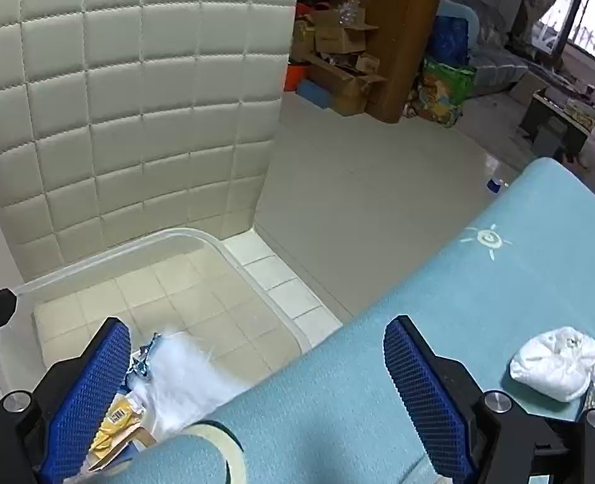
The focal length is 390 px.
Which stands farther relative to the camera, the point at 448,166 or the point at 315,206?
the point at 448,166

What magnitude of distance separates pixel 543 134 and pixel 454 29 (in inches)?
42.60

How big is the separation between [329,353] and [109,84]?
337mm

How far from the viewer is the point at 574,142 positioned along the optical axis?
2.38 metres

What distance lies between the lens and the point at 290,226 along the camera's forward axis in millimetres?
1366

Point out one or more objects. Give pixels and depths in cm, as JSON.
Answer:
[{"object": "teal tablecloth", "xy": [508, 275], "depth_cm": 25.6}, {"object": "crumpled white tissue", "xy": [560, 371], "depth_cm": 17.4}]

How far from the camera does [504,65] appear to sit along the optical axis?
3048 millimetres

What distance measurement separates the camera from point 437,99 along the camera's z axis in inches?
88.66

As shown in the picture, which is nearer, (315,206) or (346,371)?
(346,371)

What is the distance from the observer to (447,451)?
0.08 meters

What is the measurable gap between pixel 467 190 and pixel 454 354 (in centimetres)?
187.2

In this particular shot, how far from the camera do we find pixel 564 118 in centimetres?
236.5

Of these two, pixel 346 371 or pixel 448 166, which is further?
pixel 448 166

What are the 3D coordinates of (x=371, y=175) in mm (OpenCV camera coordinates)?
(336, -295, 1718)

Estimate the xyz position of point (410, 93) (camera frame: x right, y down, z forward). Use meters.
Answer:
(0.734, -0.932, 2.281)

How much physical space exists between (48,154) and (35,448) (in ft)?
1.22

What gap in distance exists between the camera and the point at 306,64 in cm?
207.5

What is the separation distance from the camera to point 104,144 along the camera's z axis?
1.253ft
